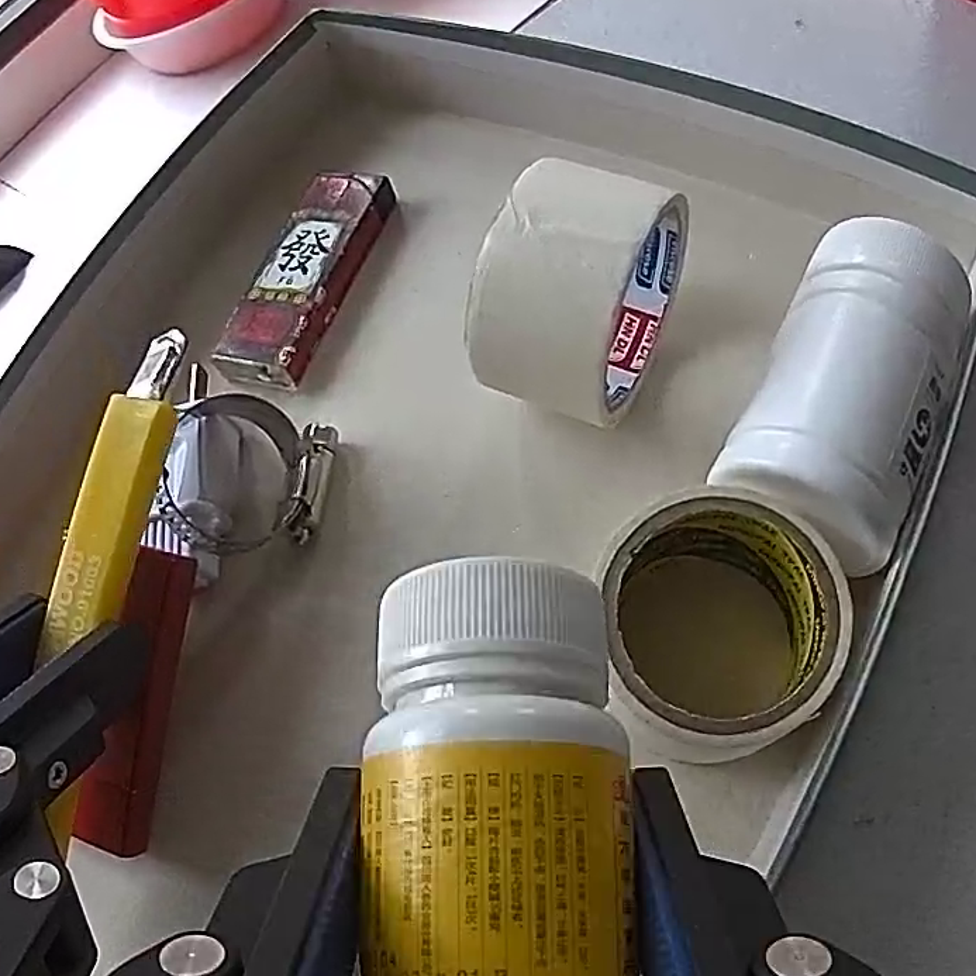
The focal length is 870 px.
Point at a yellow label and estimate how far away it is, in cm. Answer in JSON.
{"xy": [497, 806], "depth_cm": 9.3}
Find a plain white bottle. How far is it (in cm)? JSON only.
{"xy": [864, 369], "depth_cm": 15.0}
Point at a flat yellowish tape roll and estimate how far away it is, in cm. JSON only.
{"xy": [726, 644], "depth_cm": 17.5}
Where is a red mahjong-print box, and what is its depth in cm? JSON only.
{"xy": [310, 278], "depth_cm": 20.9}
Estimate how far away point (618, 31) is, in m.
0.248
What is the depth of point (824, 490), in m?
0.144
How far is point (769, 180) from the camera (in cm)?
20.5
